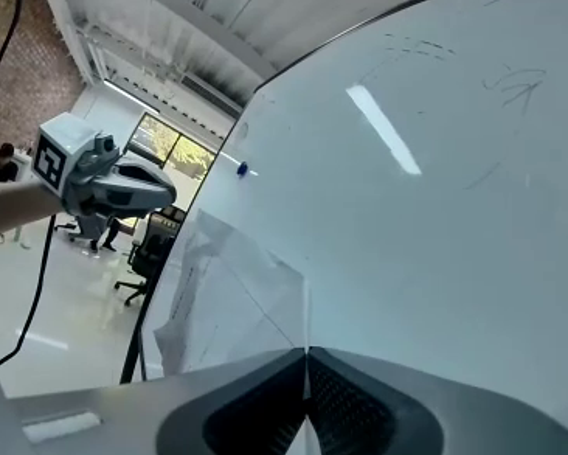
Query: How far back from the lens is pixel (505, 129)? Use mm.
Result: 96
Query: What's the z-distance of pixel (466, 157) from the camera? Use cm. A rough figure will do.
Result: 11
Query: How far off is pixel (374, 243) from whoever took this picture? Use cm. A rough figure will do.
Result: 14
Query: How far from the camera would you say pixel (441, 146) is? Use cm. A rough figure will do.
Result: 13
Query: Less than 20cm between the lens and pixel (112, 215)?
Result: no
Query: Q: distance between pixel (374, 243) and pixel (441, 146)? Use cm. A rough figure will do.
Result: 8
